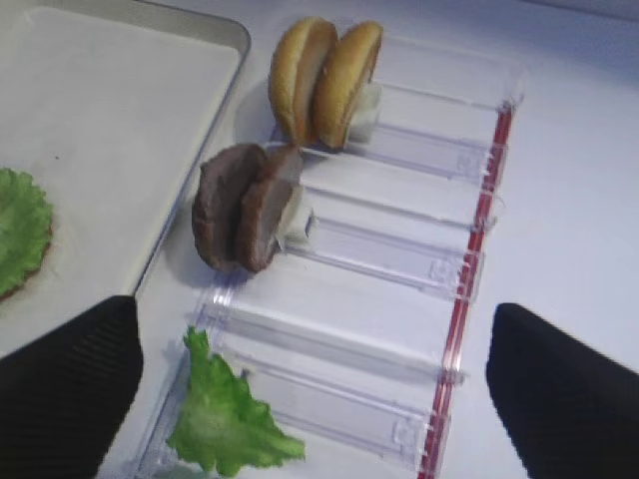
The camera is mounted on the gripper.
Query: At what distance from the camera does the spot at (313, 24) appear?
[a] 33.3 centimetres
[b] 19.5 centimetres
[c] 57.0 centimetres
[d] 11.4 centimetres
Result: [a] 33.3 centimetres
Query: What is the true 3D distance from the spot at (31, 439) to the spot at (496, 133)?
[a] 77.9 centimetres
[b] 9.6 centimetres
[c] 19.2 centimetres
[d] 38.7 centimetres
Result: [d] 38.7 centimetres
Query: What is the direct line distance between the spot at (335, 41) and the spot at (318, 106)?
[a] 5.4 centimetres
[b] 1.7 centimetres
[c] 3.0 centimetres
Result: [a] 5.4 centimetres
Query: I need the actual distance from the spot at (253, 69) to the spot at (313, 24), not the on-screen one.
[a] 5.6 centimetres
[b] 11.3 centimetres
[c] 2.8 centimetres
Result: [b] 11.3 centimetres
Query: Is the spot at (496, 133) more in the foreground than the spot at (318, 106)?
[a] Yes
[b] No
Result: [b] No
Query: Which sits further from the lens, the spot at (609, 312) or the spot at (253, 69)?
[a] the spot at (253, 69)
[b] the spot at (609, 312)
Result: [a] the spot at (253, 69)
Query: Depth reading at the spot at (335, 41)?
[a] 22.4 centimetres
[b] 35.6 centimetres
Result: [b] 35.6 centimetres
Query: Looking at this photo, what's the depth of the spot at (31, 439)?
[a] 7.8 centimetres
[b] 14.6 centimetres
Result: [a] 7.8 centimetres
